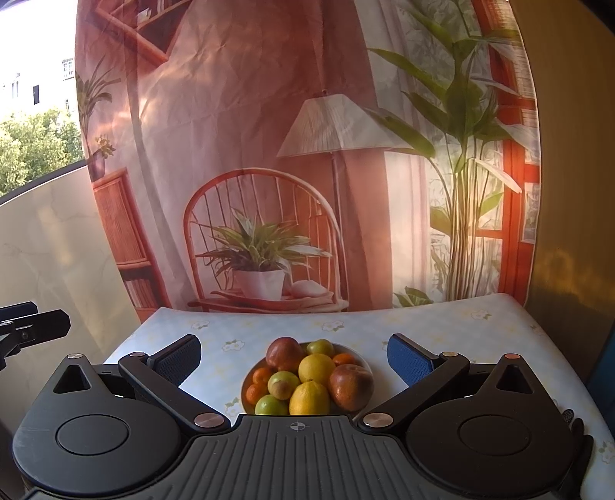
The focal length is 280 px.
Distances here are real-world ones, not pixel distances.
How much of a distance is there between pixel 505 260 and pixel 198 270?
80.2 centimetres

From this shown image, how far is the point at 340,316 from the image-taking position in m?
0.591

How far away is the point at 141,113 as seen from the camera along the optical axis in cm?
58.5

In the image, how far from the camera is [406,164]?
21.02 inches

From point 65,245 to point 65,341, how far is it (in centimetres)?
38.9

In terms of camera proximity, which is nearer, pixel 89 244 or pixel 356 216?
pixel 356 216

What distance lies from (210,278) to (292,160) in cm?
39.2

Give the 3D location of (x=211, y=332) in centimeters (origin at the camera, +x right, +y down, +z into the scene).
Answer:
(-18.3, 14.2, 60.7)

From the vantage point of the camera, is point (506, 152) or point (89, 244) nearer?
point (506, 152)

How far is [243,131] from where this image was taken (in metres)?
0.566

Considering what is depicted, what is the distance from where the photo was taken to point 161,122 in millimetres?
589

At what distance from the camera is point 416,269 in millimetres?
633

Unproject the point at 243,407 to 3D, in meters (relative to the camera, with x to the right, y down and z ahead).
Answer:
(-0.078, 0.211, 0.396)

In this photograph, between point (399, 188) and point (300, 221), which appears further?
point (300, 221)

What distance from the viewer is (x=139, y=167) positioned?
0.653 m

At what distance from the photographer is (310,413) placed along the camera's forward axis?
1.031 feet

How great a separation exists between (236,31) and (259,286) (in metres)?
0.630

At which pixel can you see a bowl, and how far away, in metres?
[356,356], 0.427 metres

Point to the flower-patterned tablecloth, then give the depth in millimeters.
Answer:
[442,327], 482 millimeters
